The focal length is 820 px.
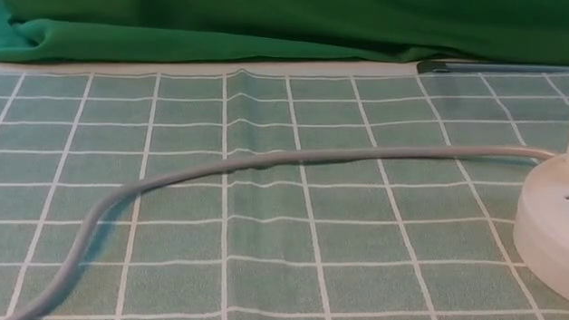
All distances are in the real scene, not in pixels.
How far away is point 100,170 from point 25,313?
5.26 inches

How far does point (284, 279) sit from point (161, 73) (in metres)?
0.262

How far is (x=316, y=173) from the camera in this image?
0.479 metres

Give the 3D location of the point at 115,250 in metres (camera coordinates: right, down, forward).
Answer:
(-0.084, 0.045, 0.405)

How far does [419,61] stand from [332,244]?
26.3 centimetres

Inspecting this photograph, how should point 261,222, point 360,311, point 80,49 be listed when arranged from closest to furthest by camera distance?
point 360,311 → point 261,222 → point 80,49

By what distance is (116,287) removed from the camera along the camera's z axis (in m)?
0.379

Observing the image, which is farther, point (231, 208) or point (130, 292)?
point (231, 208)

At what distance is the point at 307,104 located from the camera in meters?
0.564

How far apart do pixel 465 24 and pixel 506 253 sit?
0.857ft

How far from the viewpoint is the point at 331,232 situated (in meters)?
0.425

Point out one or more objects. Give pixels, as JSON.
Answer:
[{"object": "grey cord", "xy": [72, 262]}]

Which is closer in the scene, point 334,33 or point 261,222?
point 261,222

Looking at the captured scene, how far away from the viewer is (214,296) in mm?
375

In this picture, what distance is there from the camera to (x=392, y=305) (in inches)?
14.65

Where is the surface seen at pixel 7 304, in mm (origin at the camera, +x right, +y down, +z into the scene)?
(-126, 65, 366)

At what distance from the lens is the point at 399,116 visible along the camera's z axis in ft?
1.809

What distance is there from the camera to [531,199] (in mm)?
409
